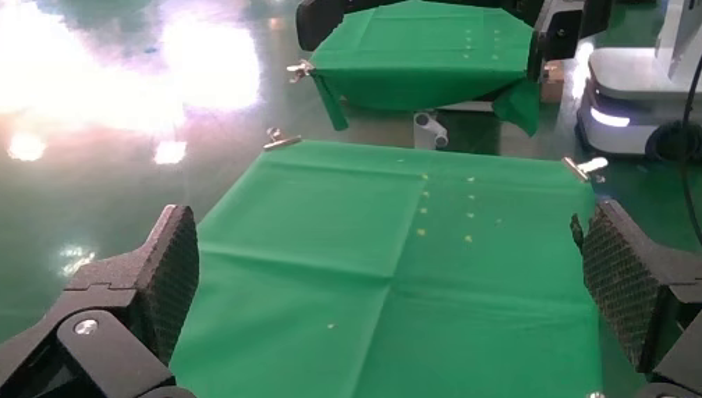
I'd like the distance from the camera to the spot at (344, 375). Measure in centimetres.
72
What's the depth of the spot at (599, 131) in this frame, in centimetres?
205
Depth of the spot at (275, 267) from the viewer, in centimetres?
88
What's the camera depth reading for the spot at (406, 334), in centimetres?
78
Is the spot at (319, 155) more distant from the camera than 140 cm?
No
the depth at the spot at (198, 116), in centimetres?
251
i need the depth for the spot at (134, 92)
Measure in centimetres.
272
